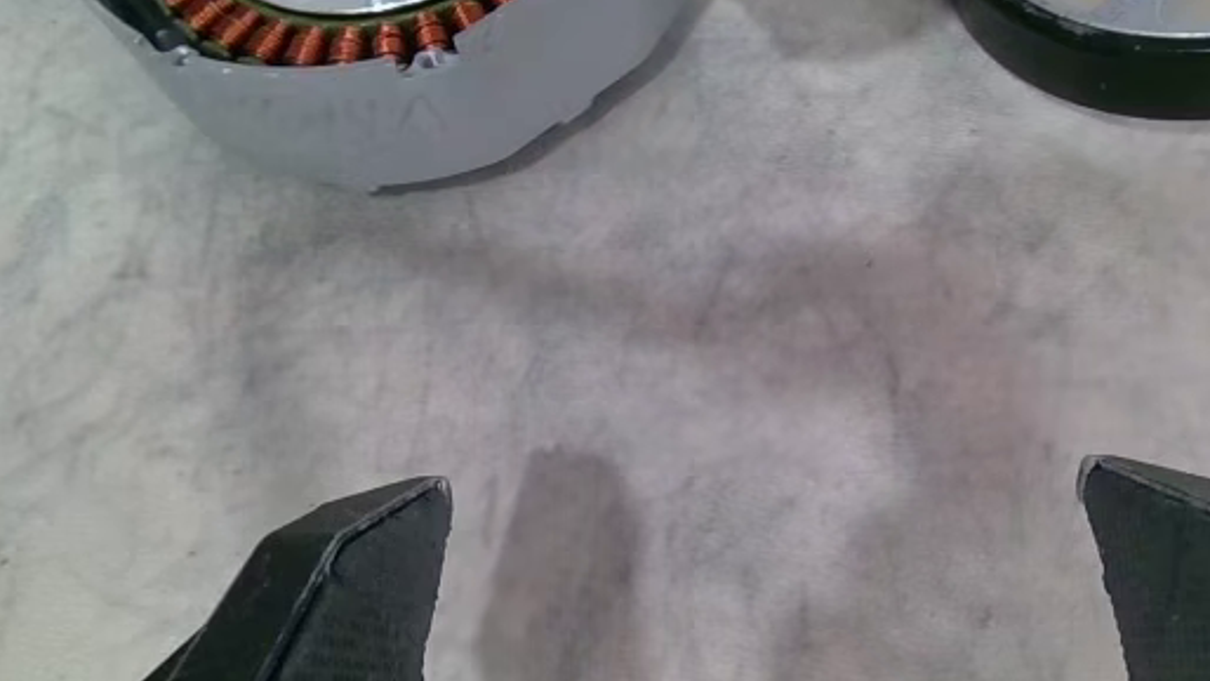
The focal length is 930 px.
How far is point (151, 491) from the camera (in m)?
0.14
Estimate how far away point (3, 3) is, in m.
0.17
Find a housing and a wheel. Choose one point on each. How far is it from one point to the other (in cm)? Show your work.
Housing: pixel (394, 12), depth ≈ 12.6 cm
Wheel: pixel (1192, 12), depth ≈ 14.5 cm
Gap in the image plane ≈ 12.0 cm
Depth gap = 14.5 − 12.6 = 1.9 cm
Total distance = √(gap in the image plane² + depth gap²) = √(12.0² + 1.9²) = 12.1 cm
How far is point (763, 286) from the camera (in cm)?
13.8
